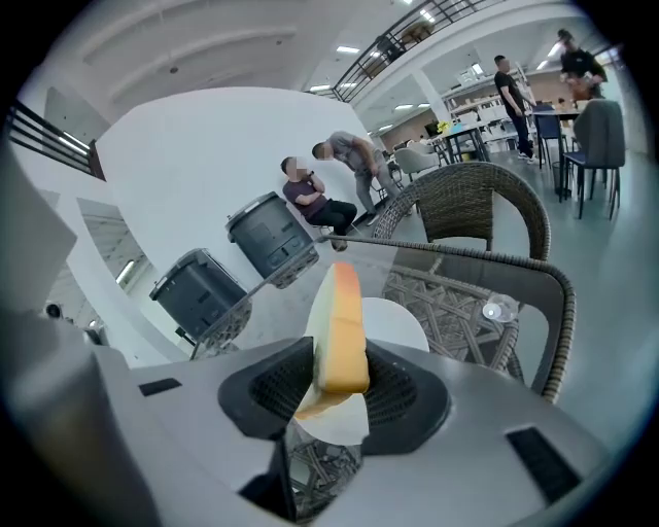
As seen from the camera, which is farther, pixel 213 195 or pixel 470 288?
pixel 213 195

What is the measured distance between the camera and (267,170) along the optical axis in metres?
1.70

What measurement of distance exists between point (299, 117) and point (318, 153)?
822 mm

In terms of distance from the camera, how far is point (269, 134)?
1632 mm

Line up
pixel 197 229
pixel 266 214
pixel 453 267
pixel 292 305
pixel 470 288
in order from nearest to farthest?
pixel 470 288 → pixel 453 267 → pixel 292 305 → pixel 266 214 → pixel 197 229

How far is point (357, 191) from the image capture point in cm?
211.9

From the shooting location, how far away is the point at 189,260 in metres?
0.95

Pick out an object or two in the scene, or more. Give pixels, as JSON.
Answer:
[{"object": "bread", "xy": [340, 329]}]

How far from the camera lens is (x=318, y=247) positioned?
0.52 metres

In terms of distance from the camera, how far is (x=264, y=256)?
125.2 centimetres

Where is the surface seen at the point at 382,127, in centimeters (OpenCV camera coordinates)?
(238.8, -637.8, 581.7)

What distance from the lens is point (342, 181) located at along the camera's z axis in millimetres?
2250

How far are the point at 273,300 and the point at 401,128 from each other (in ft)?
29.30

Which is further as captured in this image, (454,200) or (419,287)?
(454,200)

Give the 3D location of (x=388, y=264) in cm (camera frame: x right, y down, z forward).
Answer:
(9.8, 0.3, 26.0)

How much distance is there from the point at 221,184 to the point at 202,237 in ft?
2.11

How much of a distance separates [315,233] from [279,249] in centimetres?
80.0

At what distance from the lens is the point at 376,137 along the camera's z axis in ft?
19.93
